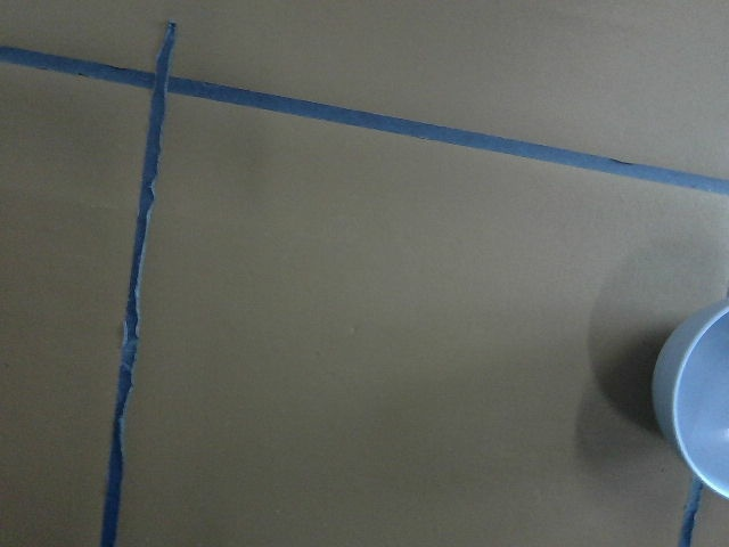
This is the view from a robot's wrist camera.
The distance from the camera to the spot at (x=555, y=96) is 13.8 inches.
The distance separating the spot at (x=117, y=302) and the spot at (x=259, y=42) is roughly 7.4 inches.
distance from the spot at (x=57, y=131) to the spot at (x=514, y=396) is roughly 13.4 inches
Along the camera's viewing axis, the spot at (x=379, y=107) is 13.5 inches out.
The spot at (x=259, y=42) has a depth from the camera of 13.1 inches.
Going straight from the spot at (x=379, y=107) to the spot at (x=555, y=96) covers 4.6 inches.
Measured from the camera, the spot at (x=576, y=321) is 14.2 inches away.
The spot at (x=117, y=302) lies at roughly 13.3 inches from the camera.
